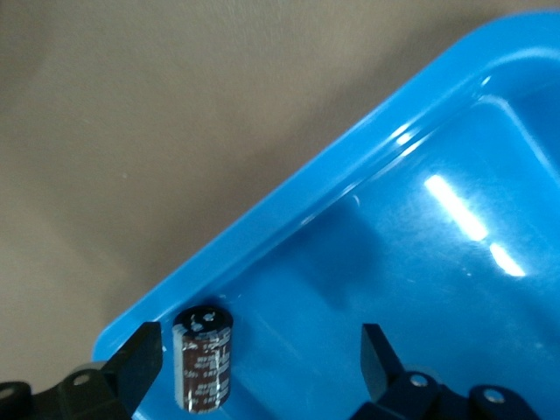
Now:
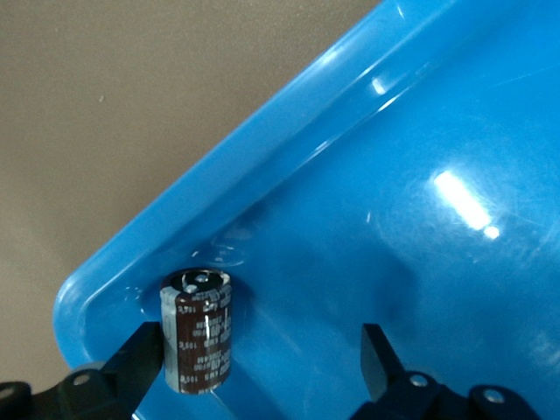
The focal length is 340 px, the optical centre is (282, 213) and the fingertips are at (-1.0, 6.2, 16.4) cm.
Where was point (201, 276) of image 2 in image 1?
[208, 316]
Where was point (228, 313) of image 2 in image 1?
[226, 350]
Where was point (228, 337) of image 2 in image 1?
[227, 368]
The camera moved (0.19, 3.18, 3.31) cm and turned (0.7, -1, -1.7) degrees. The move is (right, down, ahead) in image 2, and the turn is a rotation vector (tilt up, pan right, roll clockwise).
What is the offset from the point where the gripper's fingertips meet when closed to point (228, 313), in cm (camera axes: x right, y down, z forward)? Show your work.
Same point in image 1: (226, 350)
Lens distortion: small
With the camera's turn undone = (226, 350) rotated by (-0.7, 1, 1.7) degrees = (228, 353)
Parallax in y = 353 - 313 = 40 px
Pixels from centre = 353 - 213 = 140 px
Depth = (focal length * move down - pixels from centre * move ahead) / parallax = (340 * 3.18 - 140 * 3.31) / 40 = (1081.2 - 463.4) / 40 = 617.8 / 40 = 15.4 cm
Right of the camera = (x - centre x) * depth / focal length = (228 - 282) * 15.4 / 340 = -2.4 cm
Down from the camera = (y - centre y) * depth / focal length = (313 - 213) * 15.4 / 340 = 4.5 cm
Offset = (right, down, depth) - fingertips = (-2.4, 4.5, 15.4) - (-1.0, 6.2, 16.4) = (-1.4, -1.7, -1.0) cm
If I closed now, would that point be between the fingertips? maybe
